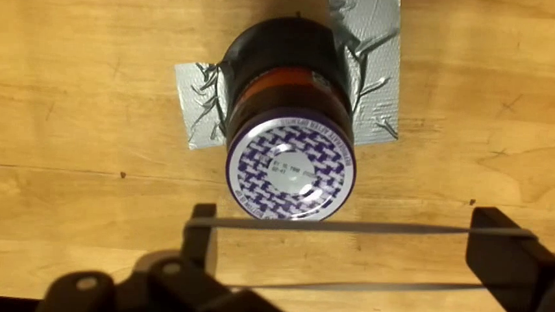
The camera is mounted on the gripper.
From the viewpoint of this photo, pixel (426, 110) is 14.4 inches away.
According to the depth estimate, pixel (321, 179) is 9.5 inches from the camera.
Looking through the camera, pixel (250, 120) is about 9.3 inches away.
